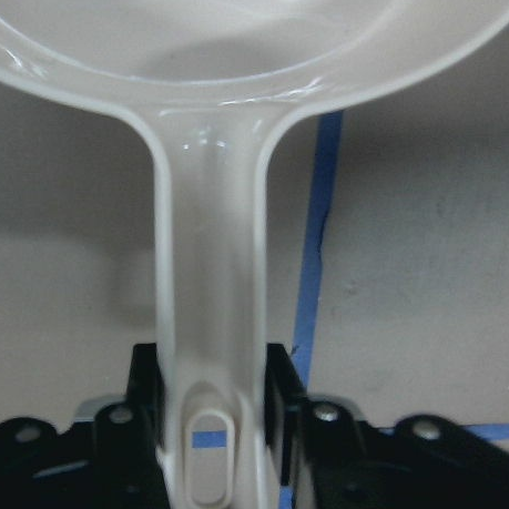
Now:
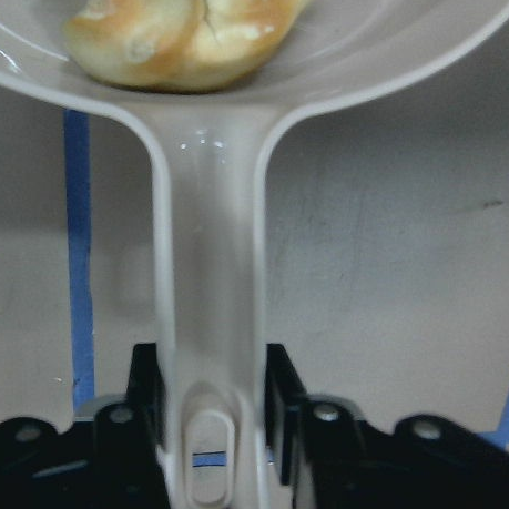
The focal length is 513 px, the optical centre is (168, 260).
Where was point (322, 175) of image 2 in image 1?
out of view
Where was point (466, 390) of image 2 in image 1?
out of view
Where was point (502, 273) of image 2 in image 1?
out of view
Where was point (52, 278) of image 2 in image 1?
[290, 242]
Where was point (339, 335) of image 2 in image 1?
out of view
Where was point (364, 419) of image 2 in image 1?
on the gripper
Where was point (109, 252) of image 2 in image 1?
[347, 216]
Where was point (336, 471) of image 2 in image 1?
on the gripper
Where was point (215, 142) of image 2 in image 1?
moved
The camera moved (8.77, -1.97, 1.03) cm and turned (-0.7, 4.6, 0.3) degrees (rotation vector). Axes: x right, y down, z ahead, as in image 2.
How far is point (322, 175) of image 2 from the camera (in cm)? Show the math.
Match in image 1: out of view, so can't triangulate
Depth ≈ 22.9 cm
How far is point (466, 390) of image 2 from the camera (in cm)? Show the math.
Match in image 1: out of view, so can't triangulate
Depth ≈ 27.0 cm
